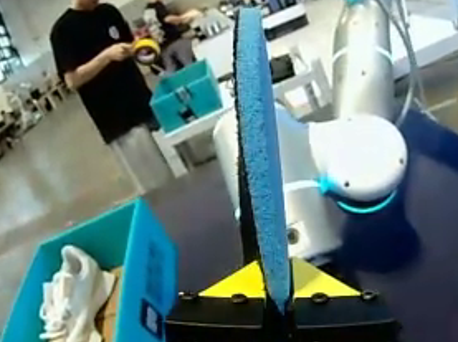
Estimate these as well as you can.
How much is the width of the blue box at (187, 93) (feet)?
1.0 ft
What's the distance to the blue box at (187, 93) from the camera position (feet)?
4.7 ft
